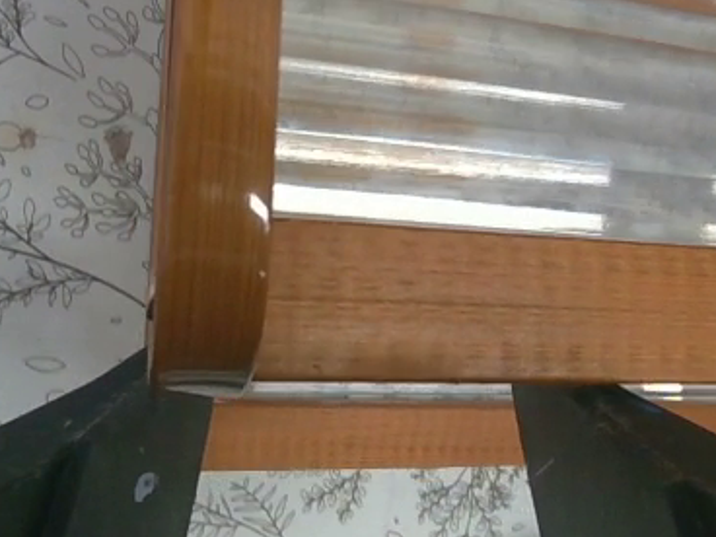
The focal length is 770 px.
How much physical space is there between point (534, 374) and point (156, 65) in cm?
18.4

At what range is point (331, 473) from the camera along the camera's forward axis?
255mm

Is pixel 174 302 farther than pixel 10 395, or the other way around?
pixel 10 395

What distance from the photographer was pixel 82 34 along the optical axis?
9.38 inches

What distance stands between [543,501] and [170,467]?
0.060 meters

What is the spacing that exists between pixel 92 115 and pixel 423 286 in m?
0.174

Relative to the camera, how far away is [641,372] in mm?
107

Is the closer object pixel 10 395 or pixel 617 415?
pixel 617 415

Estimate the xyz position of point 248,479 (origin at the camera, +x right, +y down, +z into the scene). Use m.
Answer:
(-0.035, 0.068, 0.248)

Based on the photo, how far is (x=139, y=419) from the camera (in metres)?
0.106

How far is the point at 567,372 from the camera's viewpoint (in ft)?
0.343

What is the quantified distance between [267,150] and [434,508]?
7.82 inches

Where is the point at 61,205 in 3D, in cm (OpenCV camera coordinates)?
(-9.1, -2.0, 23.5)

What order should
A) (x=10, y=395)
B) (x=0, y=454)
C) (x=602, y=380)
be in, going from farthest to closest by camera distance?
(x=10, y=395)
(x=602, y=380)
(x=0, y=454)

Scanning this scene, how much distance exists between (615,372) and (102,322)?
174 mm

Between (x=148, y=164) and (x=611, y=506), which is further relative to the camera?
(x=148, y=164)

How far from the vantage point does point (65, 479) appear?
81 mm

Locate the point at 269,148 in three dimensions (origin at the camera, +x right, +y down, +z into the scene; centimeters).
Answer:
(-1.1, -1.5, 9.5)

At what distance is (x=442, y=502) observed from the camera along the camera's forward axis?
265 millimetres

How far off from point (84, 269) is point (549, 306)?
17.2cm

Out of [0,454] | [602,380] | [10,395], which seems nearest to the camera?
[0,454]

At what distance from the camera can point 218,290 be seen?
0.303ft

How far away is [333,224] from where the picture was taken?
0.316 ft
